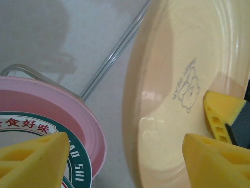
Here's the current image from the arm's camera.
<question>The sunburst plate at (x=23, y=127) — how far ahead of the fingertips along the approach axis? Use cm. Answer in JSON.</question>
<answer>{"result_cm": 5.9}</answer>
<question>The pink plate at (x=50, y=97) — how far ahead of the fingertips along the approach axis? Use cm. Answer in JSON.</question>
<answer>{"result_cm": 8.6}</answer>
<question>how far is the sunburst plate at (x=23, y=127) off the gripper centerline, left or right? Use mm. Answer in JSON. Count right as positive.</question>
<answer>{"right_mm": -115}</answer>
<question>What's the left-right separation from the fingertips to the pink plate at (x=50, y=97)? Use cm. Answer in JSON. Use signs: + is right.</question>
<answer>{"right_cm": -9.1}</answer>
